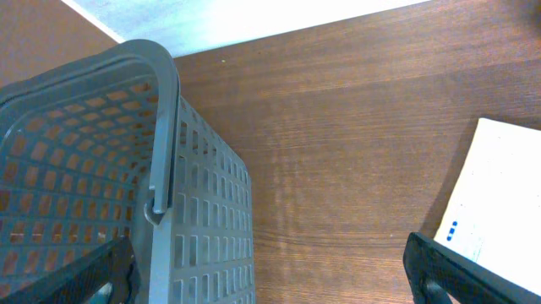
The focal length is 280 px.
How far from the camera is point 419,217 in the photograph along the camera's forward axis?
38.7 cm

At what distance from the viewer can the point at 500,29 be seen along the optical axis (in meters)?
0.427

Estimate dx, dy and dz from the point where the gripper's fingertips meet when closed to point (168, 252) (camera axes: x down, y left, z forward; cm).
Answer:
(3.8, 7.3, 9.9)

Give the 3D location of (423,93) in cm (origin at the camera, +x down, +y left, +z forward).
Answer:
(-9.6, -24.3, 43.9)

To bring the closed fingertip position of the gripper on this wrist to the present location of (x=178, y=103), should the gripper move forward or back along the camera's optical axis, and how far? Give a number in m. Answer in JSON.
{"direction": "forward", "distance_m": 0.139}

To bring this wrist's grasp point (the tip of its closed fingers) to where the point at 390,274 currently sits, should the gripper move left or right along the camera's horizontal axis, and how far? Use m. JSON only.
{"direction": "right", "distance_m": 0.166}

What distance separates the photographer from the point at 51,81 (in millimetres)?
295

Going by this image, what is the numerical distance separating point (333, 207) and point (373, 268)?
0.103 meters

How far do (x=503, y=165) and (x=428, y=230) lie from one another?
13.2 centimetres

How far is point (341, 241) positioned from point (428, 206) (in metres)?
0.133

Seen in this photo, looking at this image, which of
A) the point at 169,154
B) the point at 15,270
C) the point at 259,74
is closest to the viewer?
the point at 169,154

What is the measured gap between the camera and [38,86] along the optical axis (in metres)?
0.301

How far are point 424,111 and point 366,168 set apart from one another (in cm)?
12.9

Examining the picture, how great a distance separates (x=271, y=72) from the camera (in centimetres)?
55.5

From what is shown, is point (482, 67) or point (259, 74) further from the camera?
point (259, 74)

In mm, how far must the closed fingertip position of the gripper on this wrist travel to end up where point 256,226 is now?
384

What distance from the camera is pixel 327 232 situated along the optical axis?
1.393ft

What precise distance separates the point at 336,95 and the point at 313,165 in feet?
0.446

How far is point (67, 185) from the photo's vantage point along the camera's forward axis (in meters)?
0.406

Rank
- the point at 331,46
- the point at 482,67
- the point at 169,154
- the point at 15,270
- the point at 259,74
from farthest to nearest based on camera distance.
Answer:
the point at 259,74 → the point at 331,46 → the point at 482,67 → the point at 15,270 → the point at 169,154

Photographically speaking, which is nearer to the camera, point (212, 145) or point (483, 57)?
point (212, 145)

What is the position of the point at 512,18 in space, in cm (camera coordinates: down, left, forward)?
(-21.1, -37.7, 42.6)

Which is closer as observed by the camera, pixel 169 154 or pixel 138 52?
pixel 169 154

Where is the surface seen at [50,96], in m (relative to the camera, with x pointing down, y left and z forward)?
(-0.065, 0.256, 0.313)

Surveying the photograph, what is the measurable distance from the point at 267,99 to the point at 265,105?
0.57 inches

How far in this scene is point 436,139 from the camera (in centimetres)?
41.1

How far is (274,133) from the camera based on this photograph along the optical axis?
1.674ft
